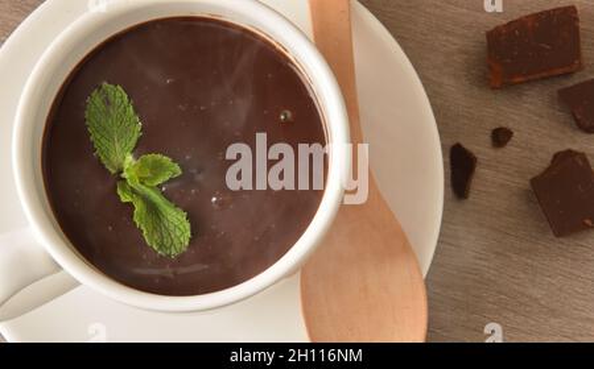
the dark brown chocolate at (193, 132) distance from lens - 34.4 cm
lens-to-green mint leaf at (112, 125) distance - 34.2 cm
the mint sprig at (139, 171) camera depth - 33.9 cm
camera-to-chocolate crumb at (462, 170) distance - 41.1 cm
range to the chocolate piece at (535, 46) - 41.5 cm
